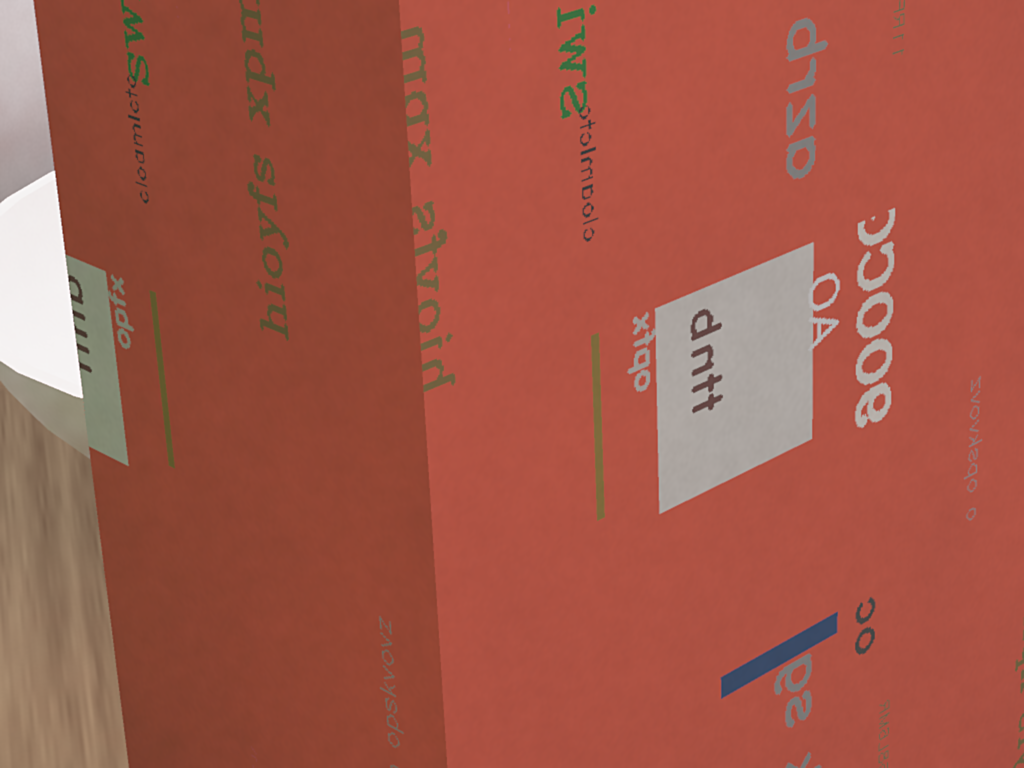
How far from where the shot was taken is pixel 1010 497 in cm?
28.9

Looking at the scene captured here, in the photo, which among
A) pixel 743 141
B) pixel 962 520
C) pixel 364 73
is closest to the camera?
pixel 364 73

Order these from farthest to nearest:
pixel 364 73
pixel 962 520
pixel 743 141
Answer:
pixel 962 520 → pixel 743 141 → pixel 364 73

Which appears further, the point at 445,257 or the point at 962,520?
the point at 962,520

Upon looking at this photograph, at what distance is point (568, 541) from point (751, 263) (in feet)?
0.109

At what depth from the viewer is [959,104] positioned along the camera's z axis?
26.1 centimetres

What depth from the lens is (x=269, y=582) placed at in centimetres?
24.7

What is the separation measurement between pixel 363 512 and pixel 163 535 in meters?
0.037

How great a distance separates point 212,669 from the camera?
0.856 ft

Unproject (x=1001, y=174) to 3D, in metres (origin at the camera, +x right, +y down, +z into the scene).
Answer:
(0.053, -0.023, 0.270)

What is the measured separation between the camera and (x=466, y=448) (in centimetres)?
22.4

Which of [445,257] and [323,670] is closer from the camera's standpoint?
[445,257]

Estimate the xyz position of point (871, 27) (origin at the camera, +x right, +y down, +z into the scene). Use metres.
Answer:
(0.036, -0.035, 0.248)

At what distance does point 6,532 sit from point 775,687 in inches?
9.18

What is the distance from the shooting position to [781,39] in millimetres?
239

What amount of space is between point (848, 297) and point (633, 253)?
34mm

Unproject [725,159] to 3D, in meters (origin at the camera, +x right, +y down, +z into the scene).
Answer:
(0.020, -0.021, 0.238)

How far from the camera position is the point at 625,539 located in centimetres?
24.3

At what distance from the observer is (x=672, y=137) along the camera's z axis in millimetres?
232

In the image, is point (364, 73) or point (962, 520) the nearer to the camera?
point (364, 73)

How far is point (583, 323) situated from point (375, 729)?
0.045 m

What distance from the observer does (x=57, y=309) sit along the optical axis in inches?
19.36
